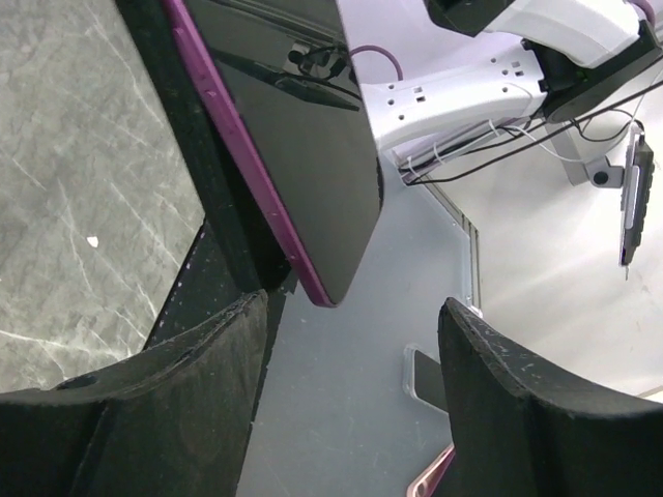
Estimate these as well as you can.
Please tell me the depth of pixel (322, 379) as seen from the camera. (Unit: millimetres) 496 millimetres, roughly.
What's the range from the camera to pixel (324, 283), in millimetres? Estimated at 155 millimetres.
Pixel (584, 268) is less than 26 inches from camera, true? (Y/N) N
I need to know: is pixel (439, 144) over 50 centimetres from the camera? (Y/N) Y
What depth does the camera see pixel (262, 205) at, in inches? Roughly 5.2 inches.
